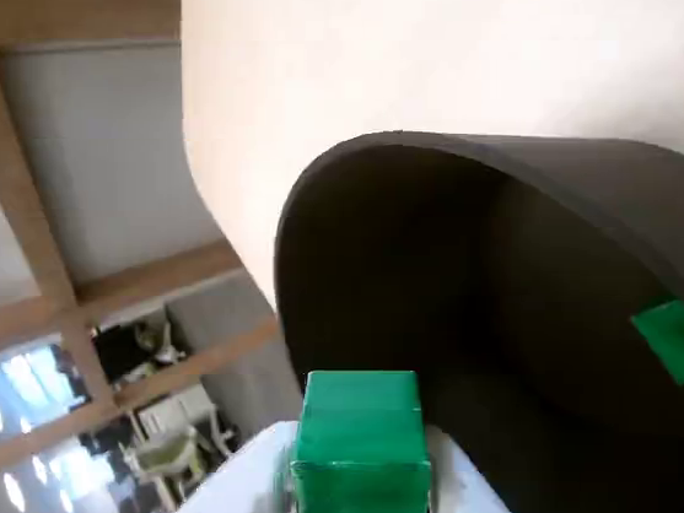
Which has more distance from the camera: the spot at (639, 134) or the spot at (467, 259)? spot at (467, 259)
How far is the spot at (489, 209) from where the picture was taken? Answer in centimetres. 16.3
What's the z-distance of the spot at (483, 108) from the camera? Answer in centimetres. 16.3
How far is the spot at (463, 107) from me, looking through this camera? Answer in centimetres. 16.9
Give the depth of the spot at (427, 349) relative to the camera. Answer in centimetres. 17.9
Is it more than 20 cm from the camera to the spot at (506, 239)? No
